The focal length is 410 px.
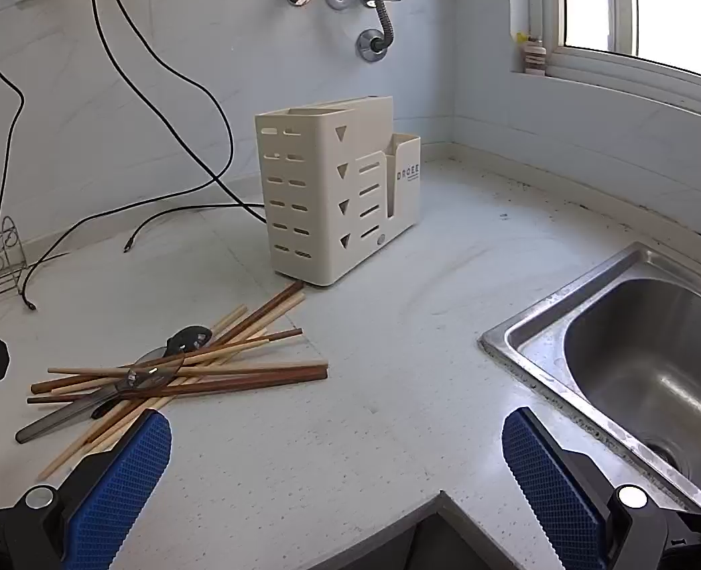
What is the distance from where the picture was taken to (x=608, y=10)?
0.530 metres

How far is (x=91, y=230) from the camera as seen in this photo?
54.4cm

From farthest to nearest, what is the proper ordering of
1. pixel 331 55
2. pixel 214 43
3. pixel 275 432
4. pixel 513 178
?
pixel 513 178 → pixel 331 55 → pixel 214 43 → pixel 275 432

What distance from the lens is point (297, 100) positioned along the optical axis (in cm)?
65.2

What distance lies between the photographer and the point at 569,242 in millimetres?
503

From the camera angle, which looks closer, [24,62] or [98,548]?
[98,548]

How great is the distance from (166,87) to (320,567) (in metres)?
0.622

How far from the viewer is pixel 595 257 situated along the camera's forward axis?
1.529ft

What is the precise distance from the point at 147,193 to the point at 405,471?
0.561 metres

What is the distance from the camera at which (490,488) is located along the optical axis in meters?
0.211

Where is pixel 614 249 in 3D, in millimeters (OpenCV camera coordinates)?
(370, -53, 490)

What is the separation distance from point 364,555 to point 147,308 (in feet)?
1.023

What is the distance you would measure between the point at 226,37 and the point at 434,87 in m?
0.447

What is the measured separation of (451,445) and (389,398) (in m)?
0.058

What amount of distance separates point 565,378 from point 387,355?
5.94 inches

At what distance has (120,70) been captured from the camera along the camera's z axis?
0.474m

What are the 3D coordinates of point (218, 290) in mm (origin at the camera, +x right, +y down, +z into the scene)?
(-138, 5, 416)

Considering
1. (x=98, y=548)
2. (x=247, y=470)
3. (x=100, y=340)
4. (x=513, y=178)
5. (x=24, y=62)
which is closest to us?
(x=98, y=548)

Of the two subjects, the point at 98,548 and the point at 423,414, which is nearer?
the point at 98,548

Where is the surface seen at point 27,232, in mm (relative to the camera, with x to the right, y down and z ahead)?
(-494, -86, 486)

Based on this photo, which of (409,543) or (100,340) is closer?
(409,543)

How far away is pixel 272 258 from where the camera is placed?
427 mm

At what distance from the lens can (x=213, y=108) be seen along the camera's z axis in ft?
1.906
